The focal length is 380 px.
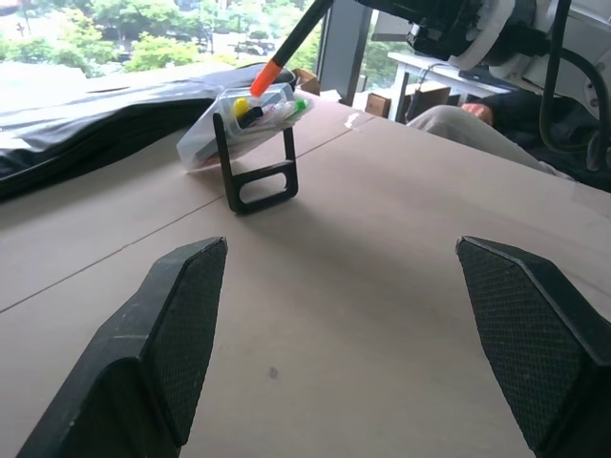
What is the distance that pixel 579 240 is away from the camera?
1.286 feet

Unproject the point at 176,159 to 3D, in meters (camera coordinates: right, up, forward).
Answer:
(-0.146, 0.079, 0.423)

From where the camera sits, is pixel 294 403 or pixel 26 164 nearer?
pixel 294 403

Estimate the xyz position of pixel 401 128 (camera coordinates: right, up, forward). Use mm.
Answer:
(161, 172, 634)

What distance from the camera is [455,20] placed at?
0.764 ft

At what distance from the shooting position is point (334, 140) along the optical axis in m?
0.53

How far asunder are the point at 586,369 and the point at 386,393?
0.17 m

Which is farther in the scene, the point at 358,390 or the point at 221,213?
the point at 221,213

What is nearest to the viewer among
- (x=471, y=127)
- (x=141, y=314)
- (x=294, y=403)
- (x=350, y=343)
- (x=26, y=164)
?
(x=141, y=314)

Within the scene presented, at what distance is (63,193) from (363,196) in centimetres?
29.4

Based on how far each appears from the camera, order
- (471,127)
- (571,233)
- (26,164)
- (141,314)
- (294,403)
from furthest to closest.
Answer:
1. (471,127)
2. (571,233)
3. (26,164)
4. (294,403)
5. (141,314)

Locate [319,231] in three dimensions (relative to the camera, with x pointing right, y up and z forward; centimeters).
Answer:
(1.2, -0.1, 34.9)

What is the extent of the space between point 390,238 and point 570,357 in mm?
293

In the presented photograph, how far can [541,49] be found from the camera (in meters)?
0.25

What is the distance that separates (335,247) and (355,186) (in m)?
0.12

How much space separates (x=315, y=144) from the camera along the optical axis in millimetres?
515

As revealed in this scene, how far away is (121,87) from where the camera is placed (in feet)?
1.65

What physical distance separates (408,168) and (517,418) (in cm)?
43.9

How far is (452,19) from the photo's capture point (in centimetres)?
23.3

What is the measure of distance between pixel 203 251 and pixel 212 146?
0.919 feet

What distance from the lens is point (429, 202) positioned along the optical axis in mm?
416

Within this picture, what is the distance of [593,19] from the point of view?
9.27 inches

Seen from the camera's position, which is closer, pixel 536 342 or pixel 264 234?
pixel 536 342
